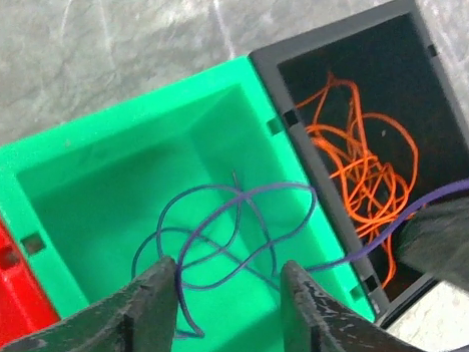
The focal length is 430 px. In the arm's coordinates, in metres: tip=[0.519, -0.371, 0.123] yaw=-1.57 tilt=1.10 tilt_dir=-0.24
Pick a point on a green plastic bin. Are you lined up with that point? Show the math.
Green plastic bin: at (65, 193)
Going straight down, the gripper lands at: (155, 273)
Error right in the image ~ -0.050 m
Error up in the image ~ 0.040 m
Image right, in the arm's axes = (cos(yaw), sin(yaw)) = (cos(-1.57), sin(-1.57)) = (0.001, -1.000)
Image up, in the arm's axes = (-sin(yaw), cos(yaw)) = (1.000, 0.001)
Move = error right * image right + error up * image up = -0.050 * (0.001, -1.000) + 0.040 * (1.000, 0.001) = (0.040, 0.050) m
New position = tip + move = (0.519, -0.371) + (0.040, 0.050) = (0.559, -0.321) m
Distance to move = sqrt(0.040**2 + 0.050**2) = 0.064 m
Lined up (within 0.02 m)? 0.064 >= 0.02, so no
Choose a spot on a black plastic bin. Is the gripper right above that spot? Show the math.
Black plastic bin: at (376, 49)
Going straight down, the gripper lands at: (155, 273)
Error right in the image ~ 0.114 m
Error up in the image ~ 0.135 m
Image right, in the arm's axes = (cos(yaw), sin(yaw)) = (cos(-1.57), sin(-1.57)) = (0.001, -1.000)
Image up, in the arm's axes = (-sin(yaw), cos(yaw)) = (1.000, 0.001)
Move = error right * image right + error up * image up = 0.114 * (0.001, -1.000) + 0.135 * (1.000, 0.001) = (0.135, -0.114) m
New position = tip + move = (0.519, -0.371) + (0.135, -0.114) = (0.654, -0.485) m
Distance to move = sqrt(0.135**2 + (-0.114)**2) = 0.177 m
Lined up (within 0.02 m)? 0.177 >= 0.02, so no
